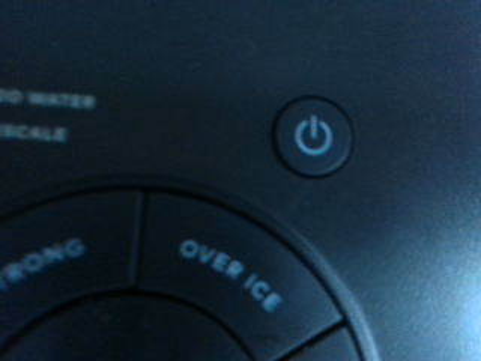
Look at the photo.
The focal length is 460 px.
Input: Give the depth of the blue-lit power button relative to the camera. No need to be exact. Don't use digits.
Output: Seven centimetres.
